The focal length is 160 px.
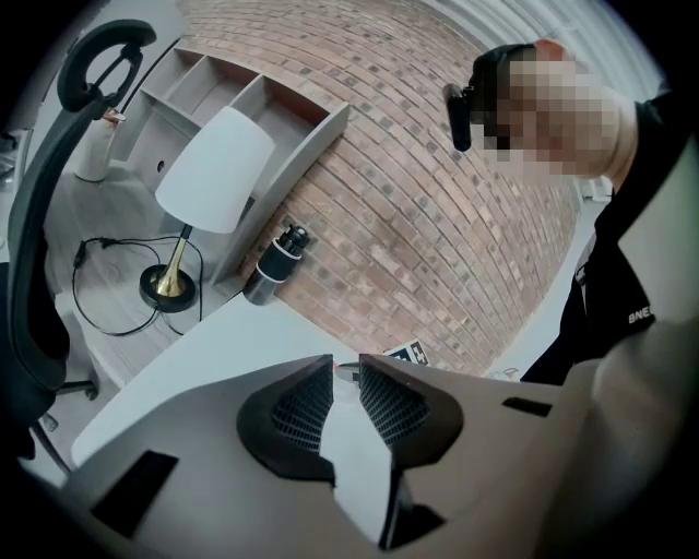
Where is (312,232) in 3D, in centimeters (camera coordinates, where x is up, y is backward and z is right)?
(14.5, -50.8, -11.4)

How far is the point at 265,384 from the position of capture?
6.2cm

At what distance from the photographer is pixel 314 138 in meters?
0.313

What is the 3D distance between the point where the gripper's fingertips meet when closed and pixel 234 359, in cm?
31.4

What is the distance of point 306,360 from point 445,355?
85.1cm

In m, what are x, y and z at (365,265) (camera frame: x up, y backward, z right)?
(0.039, -0.549, 0.055)

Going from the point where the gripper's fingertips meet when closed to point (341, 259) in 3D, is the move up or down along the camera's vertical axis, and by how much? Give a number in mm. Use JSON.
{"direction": "up", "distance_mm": 113}

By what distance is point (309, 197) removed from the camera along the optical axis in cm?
47.7

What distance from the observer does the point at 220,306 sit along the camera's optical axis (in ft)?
1.182

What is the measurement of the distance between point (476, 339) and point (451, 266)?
455 millimetres

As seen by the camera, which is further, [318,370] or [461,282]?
[461,282]

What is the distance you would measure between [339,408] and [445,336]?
0.560 metres

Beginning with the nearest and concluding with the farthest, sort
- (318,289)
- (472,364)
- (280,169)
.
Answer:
(280,169)
(318,289)
(472,364)

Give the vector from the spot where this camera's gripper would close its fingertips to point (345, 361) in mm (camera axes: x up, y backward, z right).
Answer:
(-247, -438, -19)

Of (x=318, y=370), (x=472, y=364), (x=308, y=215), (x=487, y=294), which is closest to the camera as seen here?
(x=318, y=370)

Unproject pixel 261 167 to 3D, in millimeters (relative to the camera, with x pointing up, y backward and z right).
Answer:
(192, -237, -152)

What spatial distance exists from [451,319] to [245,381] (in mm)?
771

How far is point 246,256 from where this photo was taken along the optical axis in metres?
0.505

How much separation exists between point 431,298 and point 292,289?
1.721 ft

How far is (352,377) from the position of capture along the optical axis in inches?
12.93

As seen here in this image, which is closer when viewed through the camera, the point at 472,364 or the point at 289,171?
the point at 289,171

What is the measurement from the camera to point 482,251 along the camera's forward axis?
56.2 centimetres

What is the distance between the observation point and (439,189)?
0.490 metres

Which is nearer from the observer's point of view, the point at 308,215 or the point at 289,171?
the point at 289,171

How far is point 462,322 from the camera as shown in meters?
0.650

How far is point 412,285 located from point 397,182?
14.09 inches

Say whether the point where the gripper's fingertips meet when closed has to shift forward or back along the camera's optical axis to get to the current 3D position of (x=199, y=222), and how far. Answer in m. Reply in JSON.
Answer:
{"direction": "forward", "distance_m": 0.078}
